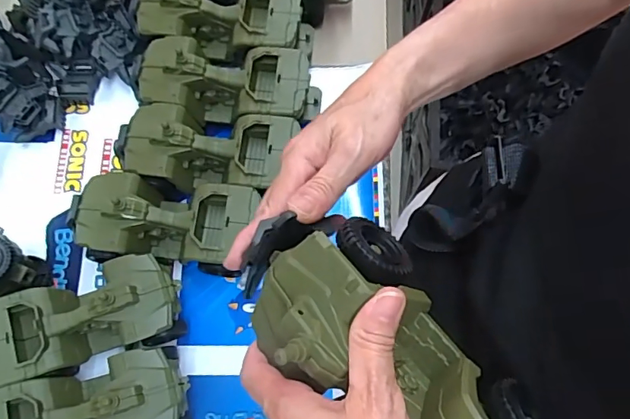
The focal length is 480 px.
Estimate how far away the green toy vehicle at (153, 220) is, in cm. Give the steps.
Opposite edges: (72, 211), (251, 219)
True size ≈ 17.8 cm
Size in pixels = √((251 − 72)² + (219 − 211)²) = 179 px
Distance = focal length × true size ÷ size in pixels = 480 × 17.8 ÷ 179 = 47.7 cm
